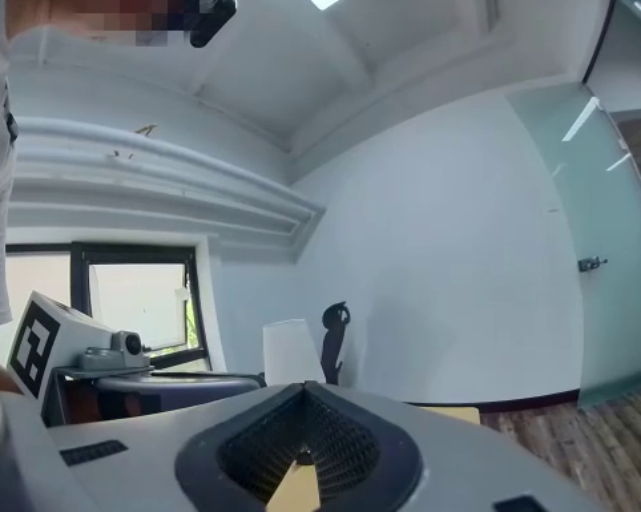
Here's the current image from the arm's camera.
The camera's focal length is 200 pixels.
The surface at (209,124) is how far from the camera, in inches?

65.9

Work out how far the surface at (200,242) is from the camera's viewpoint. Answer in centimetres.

146.8

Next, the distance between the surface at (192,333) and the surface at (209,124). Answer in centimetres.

199.9

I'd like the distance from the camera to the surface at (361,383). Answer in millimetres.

1635

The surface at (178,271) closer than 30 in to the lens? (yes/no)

no

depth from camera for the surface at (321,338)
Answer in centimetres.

192.5

